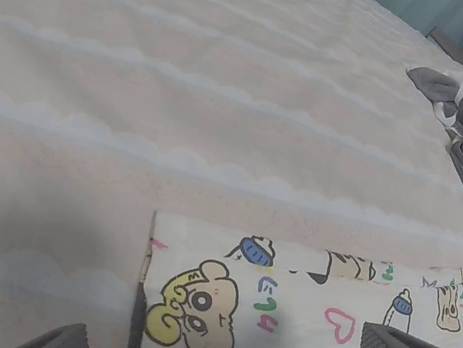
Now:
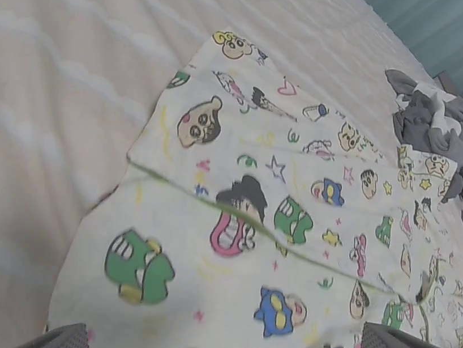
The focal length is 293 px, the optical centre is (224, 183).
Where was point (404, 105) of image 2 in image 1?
[454, 125]
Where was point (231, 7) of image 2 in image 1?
[139, 109]
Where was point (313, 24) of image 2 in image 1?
[307, 50]
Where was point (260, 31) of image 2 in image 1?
[223, 141]
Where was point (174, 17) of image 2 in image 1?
out of view
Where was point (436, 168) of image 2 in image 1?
out of view
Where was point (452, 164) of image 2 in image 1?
out of view
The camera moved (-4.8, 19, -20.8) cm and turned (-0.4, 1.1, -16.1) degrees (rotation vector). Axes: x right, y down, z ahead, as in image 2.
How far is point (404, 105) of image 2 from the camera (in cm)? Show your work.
Same point in image 1: (454, 125)
Lens distortion: too large to triangulate
Depth by eye ≈ 62.1 cm
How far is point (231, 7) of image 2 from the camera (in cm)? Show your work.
Same point in image 1: (139, 109)
Lens distortion: too large to triangulate
Depth by eye ≈ 37.4 cm
